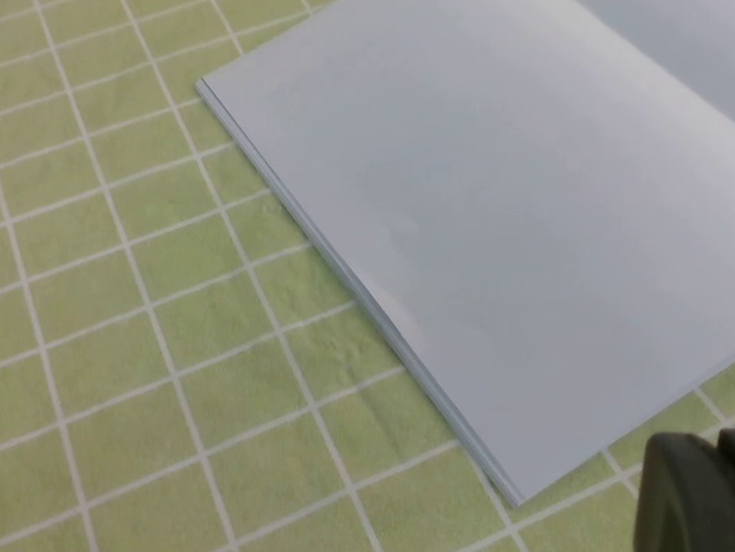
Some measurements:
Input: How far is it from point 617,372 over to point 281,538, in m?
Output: My estimate is 0.146 metres.
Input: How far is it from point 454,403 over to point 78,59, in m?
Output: My estimate is 0.288 metres.
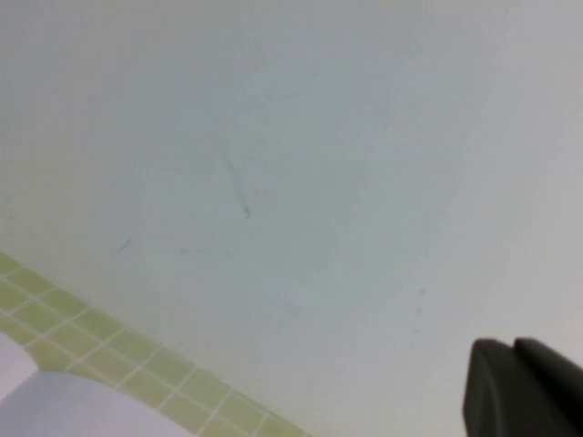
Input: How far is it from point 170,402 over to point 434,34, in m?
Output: My estimate is 0.425 metres.
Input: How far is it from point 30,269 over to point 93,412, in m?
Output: My estimate is 0.233 metres.
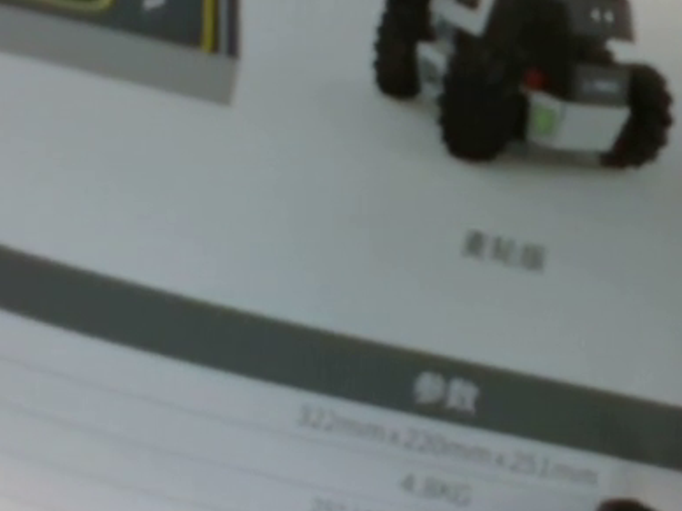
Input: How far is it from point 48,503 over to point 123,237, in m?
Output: My estimate is 0.036 metres.
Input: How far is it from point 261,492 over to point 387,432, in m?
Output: My estimate is 0.018 metres.
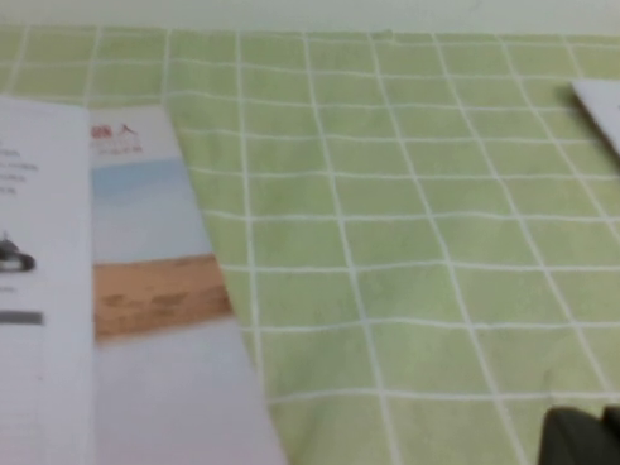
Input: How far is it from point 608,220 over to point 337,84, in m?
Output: My estimate is 0.206 metres.
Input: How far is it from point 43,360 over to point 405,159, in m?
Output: My estimate is 0.255 metres.
